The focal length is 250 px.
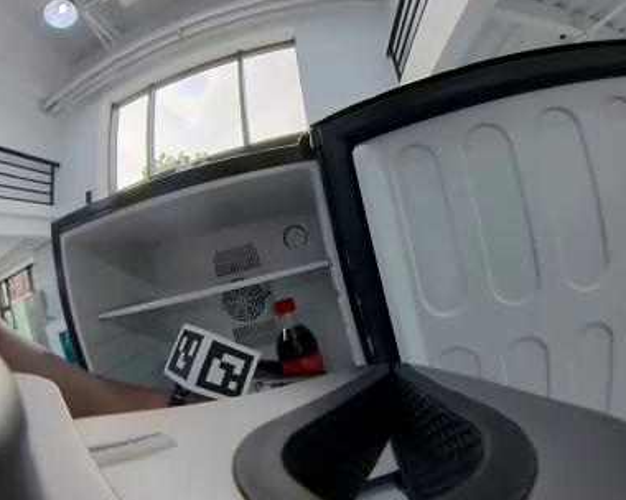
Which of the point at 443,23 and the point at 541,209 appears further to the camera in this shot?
the point at 443,23

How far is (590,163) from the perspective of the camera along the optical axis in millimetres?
102

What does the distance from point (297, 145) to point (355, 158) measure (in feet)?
0.32

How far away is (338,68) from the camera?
3.04 metres

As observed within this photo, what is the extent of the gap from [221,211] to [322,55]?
3822 millimetres

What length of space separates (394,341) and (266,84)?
13.725 ft

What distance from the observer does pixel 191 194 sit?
0.28 m

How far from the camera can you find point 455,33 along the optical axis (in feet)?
3.81

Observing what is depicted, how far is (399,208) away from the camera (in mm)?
195

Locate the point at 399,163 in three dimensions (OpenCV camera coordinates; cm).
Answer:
(6.9, -7.3, 19.0)

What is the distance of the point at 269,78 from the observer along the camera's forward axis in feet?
11.23

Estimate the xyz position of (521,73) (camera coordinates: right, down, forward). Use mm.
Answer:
(144, -136, 117)

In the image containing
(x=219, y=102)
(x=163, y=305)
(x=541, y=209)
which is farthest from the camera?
(x=219, y=102)

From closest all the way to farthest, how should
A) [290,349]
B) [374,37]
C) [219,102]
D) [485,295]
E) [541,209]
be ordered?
[541,209] < [485,295] < [290,349] < [374,37] < [219,102]

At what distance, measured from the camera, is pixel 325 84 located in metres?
3.08

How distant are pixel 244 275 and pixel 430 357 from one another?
0.38 m

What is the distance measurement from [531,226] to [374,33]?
13.953ft

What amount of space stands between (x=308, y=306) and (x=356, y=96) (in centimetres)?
337.7

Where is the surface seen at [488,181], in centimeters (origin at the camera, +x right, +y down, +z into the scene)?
(12.9, -5.3, 15.2)

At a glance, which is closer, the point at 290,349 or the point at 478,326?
the point at 478,326

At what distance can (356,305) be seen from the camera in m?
0.22

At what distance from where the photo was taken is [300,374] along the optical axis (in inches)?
13.36

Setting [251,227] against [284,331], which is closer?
[284,331]
